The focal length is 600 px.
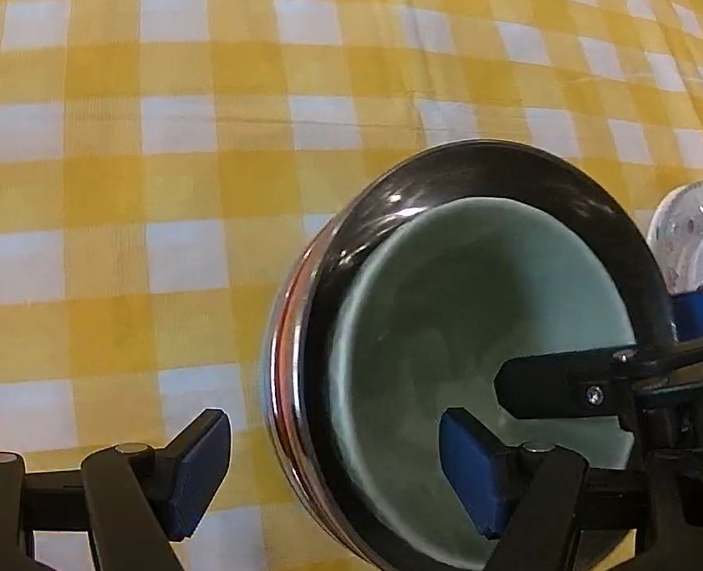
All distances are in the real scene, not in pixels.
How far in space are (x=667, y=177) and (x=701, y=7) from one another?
0.21 meters

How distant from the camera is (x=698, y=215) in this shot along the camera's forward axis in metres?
0.31

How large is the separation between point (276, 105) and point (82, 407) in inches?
5.82

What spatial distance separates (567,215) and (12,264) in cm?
19.2

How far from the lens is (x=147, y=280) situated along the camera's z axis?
0.22 m

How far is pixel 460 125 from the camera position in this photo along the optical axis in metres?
0.28

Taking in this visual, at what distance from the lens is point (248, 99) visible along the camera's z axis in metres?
0.25

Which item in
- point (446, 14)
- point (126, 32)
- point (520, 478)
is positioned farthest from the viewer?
point (446, 14)

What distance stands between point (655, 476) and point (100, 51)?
0.819 feet

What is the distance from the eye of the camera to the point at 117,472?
89 mm

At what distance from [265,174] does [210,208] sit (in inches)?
1.09

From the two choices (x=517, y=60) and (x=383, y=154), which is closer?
(x=383, y=154)

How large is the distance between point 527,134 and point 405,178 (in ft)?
0.59

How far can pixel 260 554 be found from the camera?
0.684 feet

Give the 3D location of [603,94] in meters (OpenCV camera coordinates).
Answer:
(0.152, -0.114, 0.327)

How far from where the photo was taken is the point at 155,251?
22.1cm

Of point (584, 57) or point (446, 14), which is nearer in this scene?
point (446, 14)

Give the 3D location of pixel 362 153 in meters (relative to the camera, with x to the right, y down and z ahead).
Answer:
(0.005, -0.058, 0.260)

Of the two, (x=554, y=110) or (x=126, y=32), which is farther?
(x=554, y=110)

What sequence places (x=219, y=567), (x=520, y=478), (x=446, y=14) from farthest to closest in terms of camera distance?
(x=446, y=14), (x=219, y=567), (x=520, y=478)

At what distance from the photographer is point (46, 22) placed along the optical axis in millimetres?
222

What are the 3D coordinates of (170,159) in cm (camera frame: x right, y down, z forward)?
(-7.2, -5.0, 23.0)

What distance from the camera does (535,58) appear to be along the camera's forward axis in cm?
31.3
